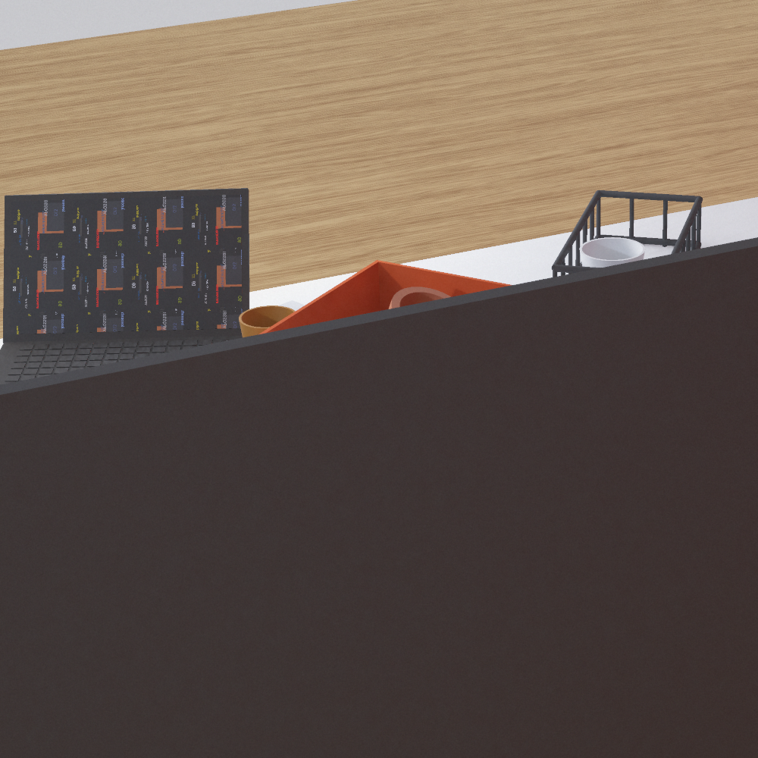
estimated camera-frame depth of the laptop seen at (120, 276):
2.59 m
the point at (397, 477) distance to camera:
1.86 m
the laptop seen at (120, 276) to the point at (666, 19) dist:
4.46 m
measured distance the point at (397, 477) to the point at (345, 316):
0.61 m
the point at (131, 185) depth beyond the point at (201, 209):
2.79 m
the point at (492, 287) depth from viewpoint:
2.42 m
